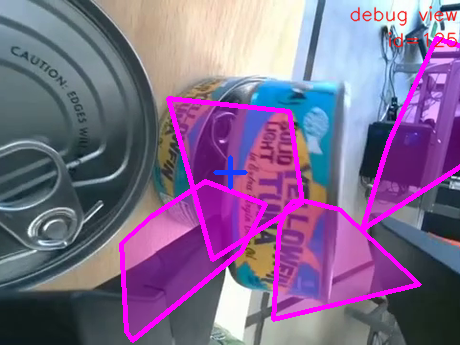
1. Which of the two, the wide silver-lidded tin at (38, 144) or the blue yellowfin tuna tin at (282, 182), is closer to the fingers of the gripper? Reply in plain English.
Closer one's the blue yellowfin tuna tin.
